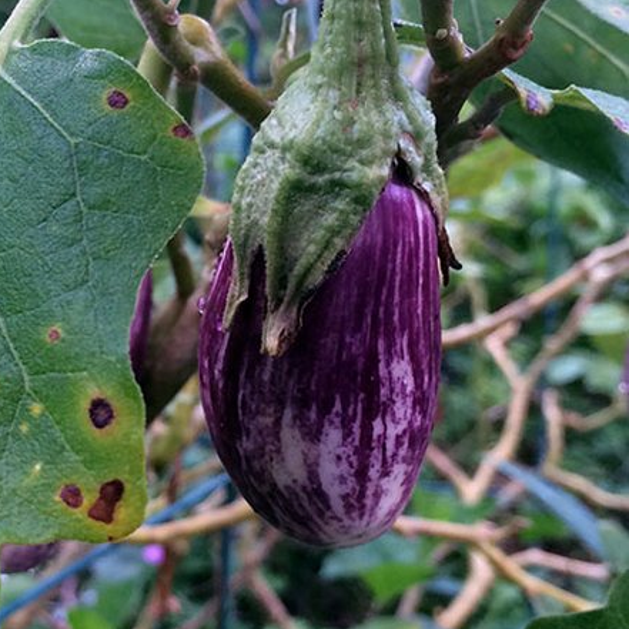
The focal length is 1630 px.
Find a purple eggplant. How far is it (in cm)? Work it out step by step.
Pixel: (333, 382)
Opposite edges: (281, 528), (401, 183)
Span in the image = √((401 − 281)² + (528 − 183)²) = 365 px
Actual span ≈ 10.0 cm
Distance = focal length × actual span ÷ span in the image = 1630 × 10.0 ÷ 365 = 44.7 cm
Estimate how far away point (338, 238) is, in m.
0.434
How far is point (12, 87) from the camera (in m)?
0.466
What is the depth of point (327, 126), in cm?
43.8
